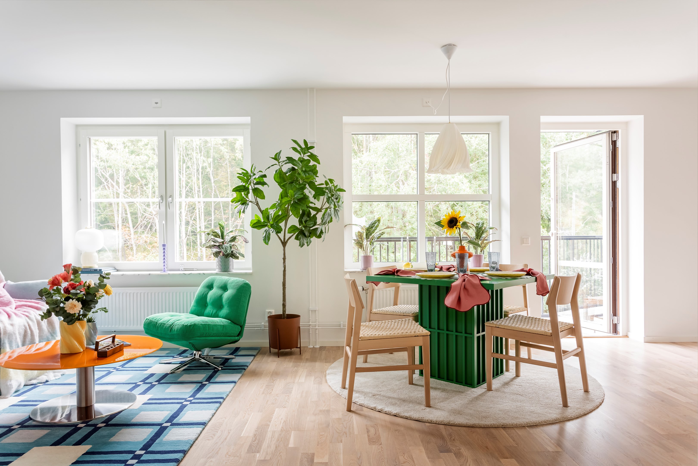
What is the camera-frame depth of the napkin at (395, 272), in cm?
357.9
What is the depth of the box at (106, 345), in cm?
277.8
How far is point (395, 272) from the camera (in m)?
3.507
